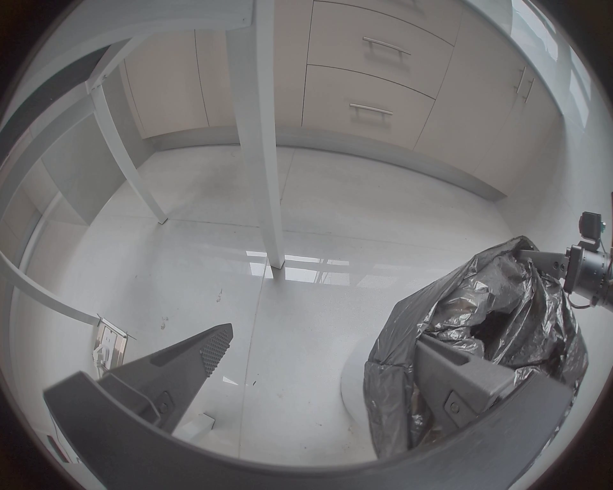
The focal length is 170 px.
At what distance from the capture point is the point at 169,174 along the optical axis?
0.507 m

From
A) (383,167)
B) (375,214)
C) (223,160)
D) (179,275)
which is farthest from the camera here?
(383,167)

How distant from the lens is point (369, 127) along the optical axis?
50.0 centimetres

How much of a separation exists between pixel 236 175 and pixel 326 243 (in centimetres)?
38.9

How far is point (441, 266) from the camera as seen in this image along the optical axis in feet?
1.250

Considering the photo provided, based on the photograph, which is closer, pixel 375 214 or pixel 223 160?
pixel 375 214

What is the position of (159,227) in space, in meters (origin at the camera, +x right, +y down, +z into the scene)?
(-0.412, -0.051, 0.370)

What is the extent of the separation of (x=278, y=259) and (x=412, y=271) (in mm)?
325

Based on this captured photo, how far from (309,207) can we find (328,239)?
0.115 metres

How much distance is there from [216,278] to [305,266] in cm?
18.8

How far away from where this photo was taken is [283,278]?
0.330 metres

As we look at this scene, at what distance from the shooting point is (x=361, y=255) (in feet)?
1.245

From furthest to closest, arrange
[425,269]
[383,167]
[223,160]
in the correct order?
[383,167], [223,160], [425,269]

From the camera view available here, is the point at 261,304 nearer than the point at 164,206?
Yes

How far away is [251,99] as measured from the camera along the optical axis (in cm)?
9.3

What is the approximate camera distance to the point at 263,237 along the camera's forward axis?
0.821ft

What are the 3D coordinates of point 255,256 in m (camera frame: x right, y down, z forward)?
(-0.109, 0.025, 0.352)

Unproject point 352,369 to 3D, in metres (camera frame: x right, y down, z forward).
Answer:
(0.082, 0.215, 0.240)

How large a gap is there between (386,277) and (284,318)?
241 millimetres

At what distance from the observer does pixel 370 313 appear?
11.96 inches

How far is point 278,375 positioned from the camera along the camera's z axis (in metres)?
0.229

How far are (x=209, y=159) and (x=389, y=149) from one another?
752 mm

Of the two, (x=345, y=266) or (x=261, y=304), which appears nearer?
(x=261, y=304)
